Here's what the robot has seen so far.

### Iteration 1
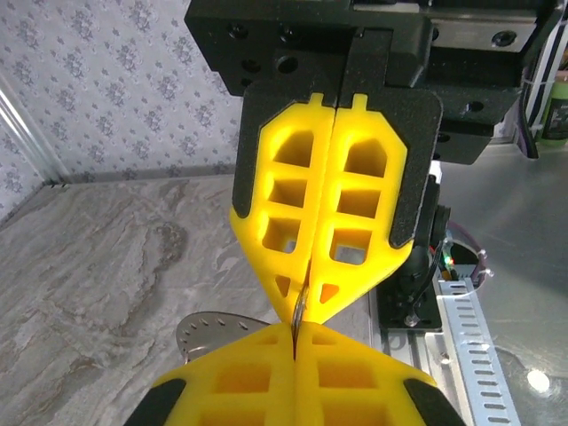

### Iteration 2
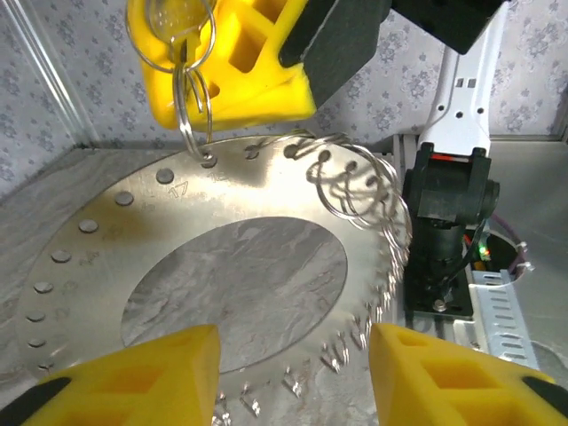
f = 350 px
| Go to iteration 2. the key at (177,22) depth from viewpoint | 7.7 cm |

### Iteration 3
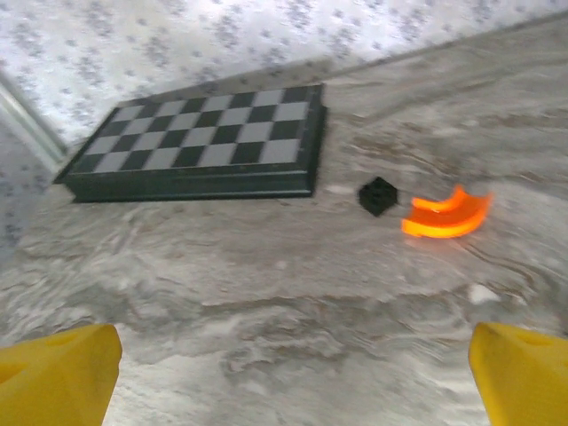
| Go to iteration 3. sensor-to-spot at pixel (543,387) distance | 6.8 cm |
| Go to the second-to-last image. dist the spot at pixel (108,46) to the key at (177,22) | 77.2 cm |
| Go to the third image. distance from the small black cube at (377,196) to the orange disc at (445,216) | 6.9 cm |
